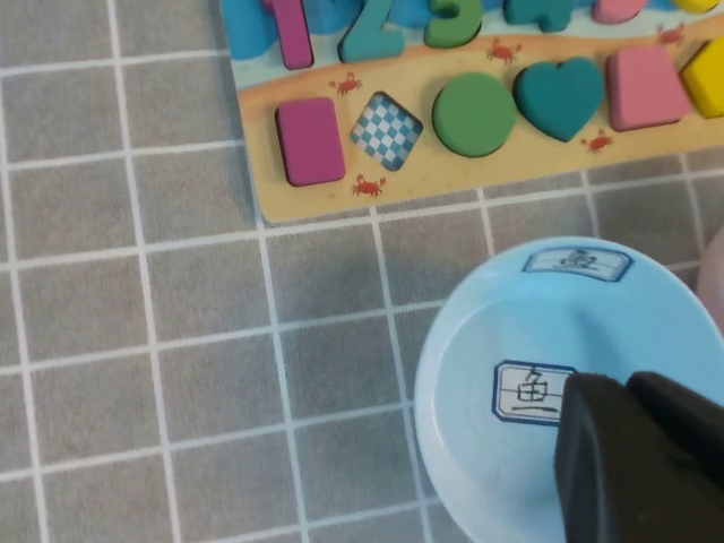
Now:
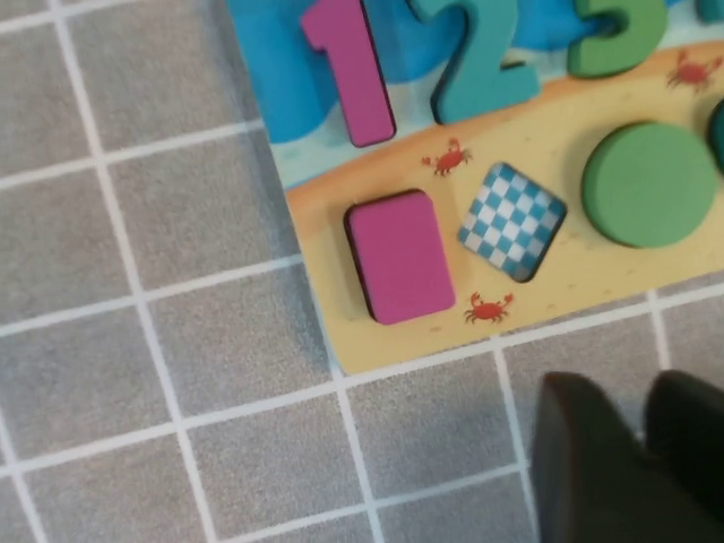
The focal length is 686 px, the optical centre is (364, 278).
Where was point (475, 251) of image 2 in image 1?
[363, 150]
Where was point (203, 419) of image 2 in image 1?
[159, 246]
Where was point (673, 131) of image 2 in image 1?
[490, 81]
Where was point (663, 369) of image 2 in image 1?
[489, 249]
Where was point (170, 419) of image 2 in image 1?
[135, 243]
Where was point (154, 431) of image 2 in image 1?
[122, 251]
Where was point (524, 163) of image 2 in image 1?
[395, 94]
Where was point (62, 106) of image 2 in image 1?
[98, 27]
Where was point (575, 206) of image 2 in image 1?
[428, 125]
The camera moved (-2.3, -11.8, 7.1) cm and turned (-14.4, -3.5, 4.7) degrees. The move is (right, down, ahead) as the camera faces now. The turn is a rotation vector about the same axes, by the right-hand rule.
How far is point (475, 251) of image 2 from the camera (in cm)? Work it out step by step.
Same point in image 1: (363, 150)
Lens distortion: small
With the camera's turn undone = (363, 150) rotated by (14.4, 3.5, -4.7) degrees = (388, -43)
Shift in y = -43 - 251 = -294 px
Pixels from centre = -43 - 278 = -321 px
Depth = (focal length × move down - pixels from centre × move ahead) / shift = (686 × (-11.8) - (-321) × 7.1) / (-294) = (-8094.8 - (-2279.1)) / (-294) = -5815.7 / (-294) = 19.8 cm
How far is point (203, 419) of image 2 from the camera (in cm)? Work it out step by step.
Same point in image 1: (159, 246)
Lens distortion: small
With the camera's turn undone = (159, 246) rotated by (14.4, 3.5, -4.7) degrees = (187, 86)
Shift in y = 86 - 419 = -333 px
Pixels from centre = 86 - 278 = -192 px
Depth = (focal length × move down - pixels from centre × move ahead) / shift = (686 × (-11.8) - (-192) × 7.1) / (-333) = (-8094.8 - (-1363.2)) / (-333) = -6731.6 / (-333) = 20.2 cm
